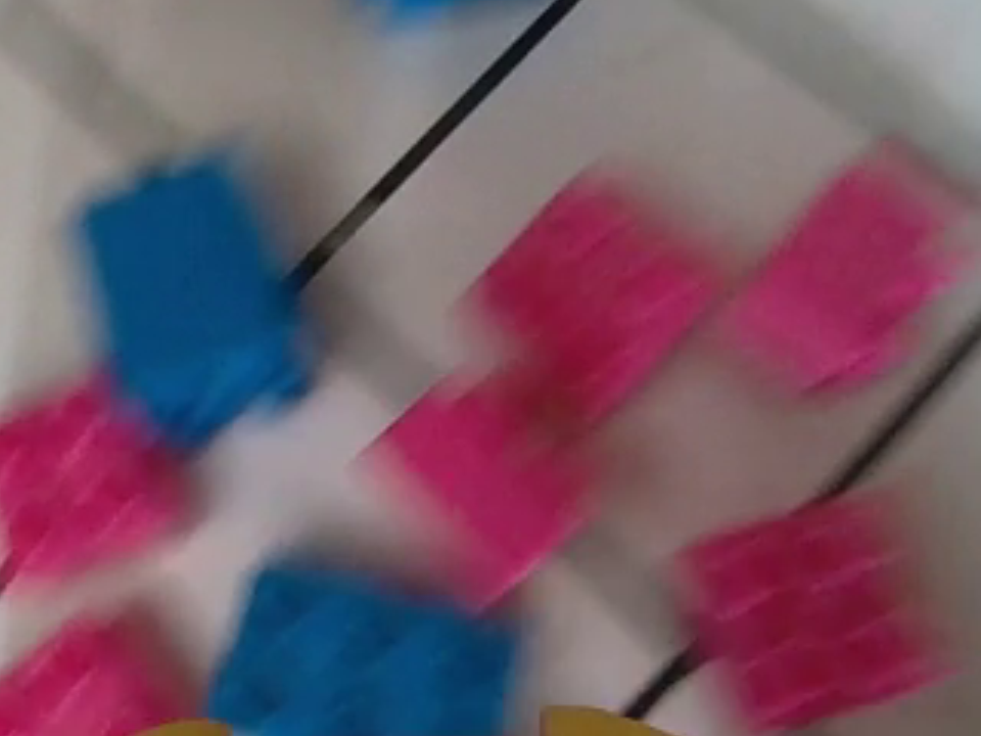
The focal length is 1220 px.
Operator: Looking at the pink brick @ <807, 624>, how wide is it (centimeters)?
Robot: about 3.1 centimeters
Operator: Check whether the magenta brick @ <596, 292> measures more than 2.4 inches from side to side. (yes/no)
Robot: no
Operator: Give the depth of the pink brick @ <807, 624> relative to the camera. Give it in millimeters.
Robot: about 188 millimeters
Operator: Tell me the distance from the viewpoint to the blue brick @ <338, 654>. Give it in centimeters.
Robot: about 19.9 centimeters
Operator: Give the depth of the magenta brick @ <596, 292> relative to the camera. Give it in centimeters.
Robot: about 20.5 centimeters
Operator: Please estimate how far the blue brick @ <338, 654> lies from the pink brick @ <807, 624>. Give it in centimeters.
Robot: about 7.4 centimeters
